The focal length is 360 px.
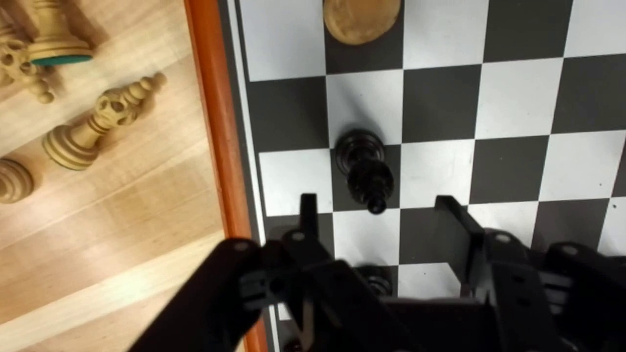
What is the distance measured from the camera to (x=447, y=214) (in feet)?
0.507

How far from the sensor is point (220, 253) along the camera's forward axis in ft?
0.365

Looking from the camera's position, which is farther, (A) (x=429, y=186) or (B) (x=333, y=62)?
(A) (x=429, y=186)

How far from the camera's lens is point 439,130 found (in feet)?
0.626

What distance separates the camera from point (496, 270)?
3.89 inches

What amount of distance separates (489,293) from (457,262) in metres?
0.048

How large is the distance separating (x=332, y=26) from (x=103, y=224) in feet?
0.649

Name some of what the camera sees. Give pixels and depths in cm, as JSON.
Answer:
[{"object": "dark globe-bodied chessman", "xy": [367, 171], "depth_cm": 14.7}]

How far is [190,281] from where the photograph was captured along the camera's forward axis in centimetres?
9.9

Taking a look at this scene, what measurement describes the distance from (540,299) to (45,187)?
0.274 metres

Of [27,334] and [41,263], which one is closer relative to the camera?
[41,263]

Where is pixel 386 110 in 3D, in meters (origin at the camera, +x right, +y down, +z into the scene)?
(0.038, -0.034, 0.188)

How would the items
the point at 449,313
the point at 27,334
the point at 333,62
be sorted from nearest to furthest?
the point at 449,313 < the point at 333,62 < the point at 27,334

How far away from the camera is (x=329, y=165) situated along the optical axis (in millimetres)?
200

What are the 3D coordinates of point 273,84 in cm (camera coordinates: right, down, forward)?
(-2.1, -4.8, 18.5)

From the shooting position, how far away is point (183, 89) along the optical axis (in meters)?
0.208

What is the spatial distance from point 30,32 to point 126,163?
0.086 meters

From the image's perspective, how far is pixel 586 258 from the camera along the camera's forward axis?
11.1 centimetres
